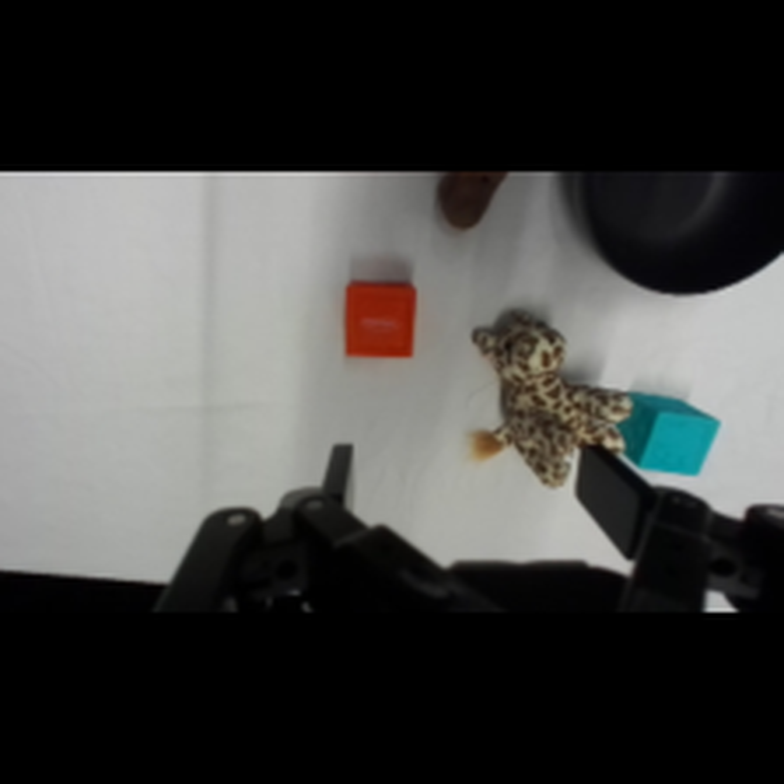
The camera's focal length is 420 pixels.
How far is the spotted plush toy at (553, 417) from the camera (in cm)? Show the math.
Real size: about 12.5 cm
Edges: (553, 334), (553, 484)
Size in pixels = 484 - 334 = 150 px
Depth = focal length * real size / size in pixels = 420 * 12.5 / 150 = 35.0 cm
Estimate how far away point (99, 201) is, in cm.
35.4
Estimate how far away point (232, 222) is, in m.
0.360
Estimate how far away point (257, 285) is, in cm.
37.6
